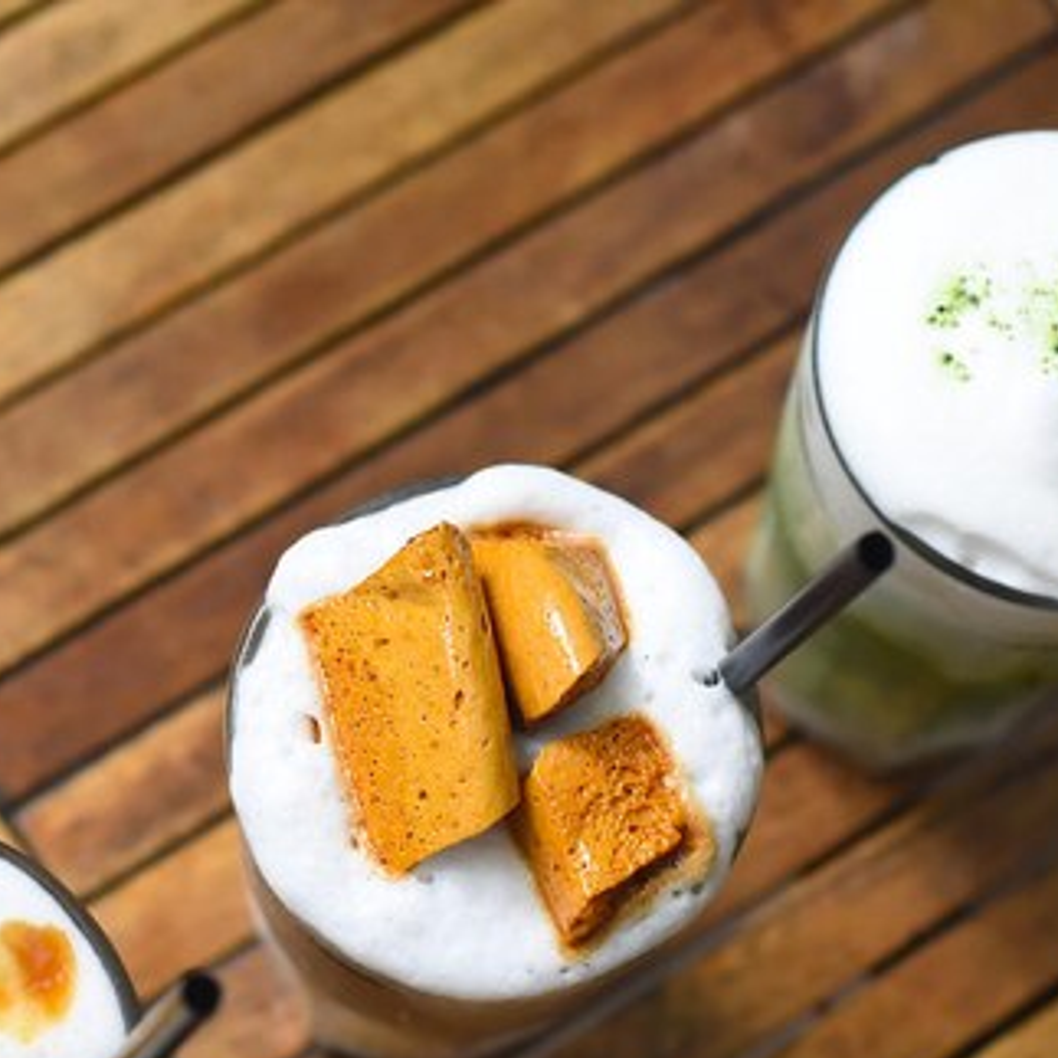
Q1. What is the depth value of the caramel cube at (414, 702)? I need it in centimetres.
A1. Maybe 55.6 cm.

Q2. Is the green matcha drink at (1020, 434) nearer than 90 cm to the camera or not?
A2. yes

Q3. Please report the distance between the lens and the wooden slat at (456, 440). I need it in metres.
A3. Its depth is about 0.669 m.

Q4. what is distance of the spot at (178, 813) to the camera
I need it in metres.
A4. Approximately 0.653 m.

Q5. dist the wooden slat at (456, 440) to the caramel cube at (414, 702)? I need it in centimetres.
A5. That's roughly 12.4 cm.

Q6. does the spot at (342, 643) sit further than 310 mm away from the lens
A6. yes

